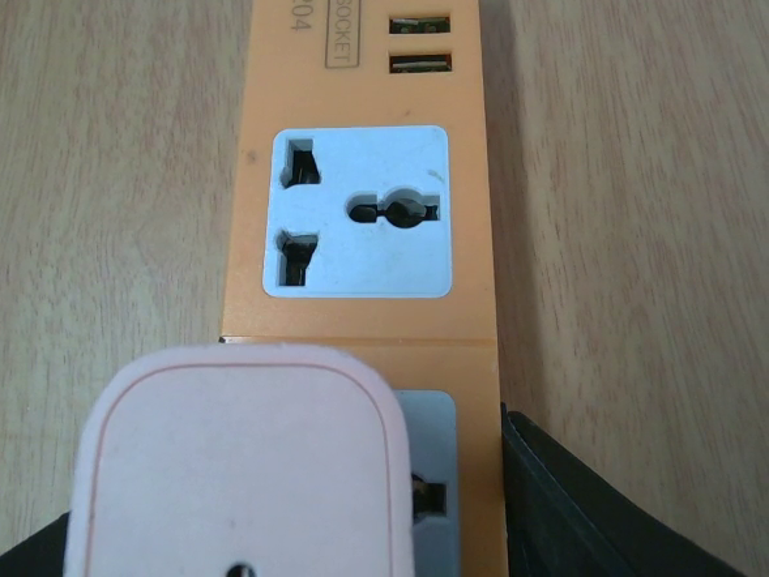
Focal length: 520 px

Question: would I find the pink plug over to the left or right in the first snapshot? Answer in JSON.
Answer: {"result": "left"}

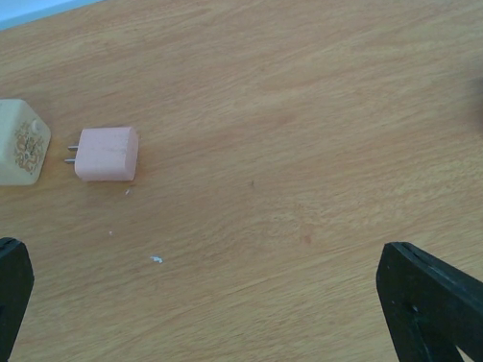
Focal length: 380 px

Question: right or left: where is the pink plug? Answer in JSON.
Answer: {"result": "left"}

